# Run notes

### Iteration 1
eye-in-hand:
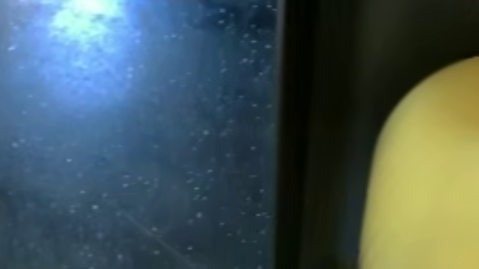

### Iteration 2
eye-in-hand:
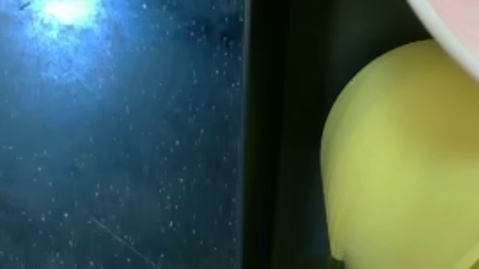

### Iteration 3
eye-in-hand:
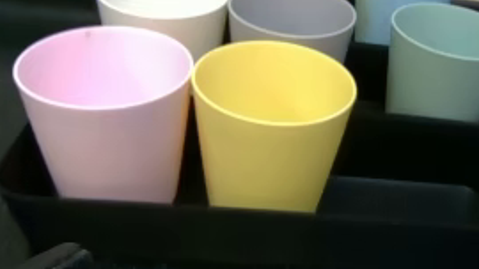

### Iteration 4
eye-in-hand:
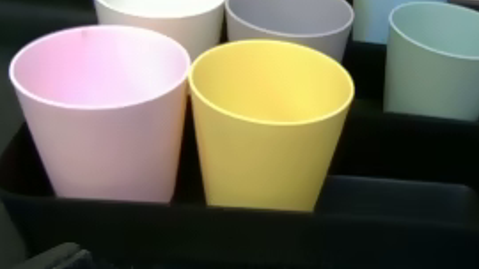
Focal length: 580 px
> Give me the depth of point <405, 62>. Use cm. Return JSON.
{"result_cm": 32.2}
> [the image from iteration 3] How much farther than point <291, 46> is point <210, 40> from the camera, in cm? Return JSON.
{"result_cm": 5.0}
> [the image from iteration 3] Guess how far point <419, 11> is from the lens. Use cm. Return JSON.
{"result_cm": 35.3}
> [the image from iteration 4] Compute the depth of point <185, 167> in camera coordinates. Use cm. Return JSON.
{"result_cm": 32.0}
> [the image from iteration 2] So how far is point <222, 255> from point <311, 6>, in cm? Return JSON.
{"result_cm": 7.7}
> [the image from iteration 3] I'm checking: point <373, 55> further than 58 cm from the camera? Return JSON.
{"result": false}
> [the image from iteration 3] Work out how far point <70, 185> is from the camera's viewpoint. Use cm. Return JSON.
{"result_cm": 27.3}
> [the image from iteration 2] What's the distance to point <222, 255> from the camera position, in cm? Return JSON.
{"result_cm": 17.0}
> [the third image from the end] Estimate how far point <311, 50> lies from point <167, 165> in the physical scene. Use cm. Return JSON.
{"result_cm": 5.0}
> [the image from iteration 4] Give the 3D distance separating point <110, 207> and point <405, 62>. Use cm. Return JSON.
{"result_cm": 17.7}
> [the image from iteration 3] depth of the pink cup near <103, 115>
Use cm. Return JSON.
{"result_cm": 24.1}
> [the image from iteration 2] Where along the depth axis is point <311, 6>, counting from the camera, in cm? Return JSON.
{"result_cm": 13.6}
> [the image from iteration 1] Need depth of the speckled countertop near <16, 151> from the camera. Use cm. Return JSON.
{"result_cm": 16.1}
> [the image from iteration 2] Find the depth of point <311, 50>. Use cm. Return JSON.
{"result_cm": 14.0}
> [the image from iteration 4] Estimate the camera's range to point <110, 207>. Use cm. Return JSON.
{"result_cm": 26.4}
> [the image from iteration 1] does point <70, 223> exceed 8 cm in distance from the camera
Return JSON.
{"result": true}
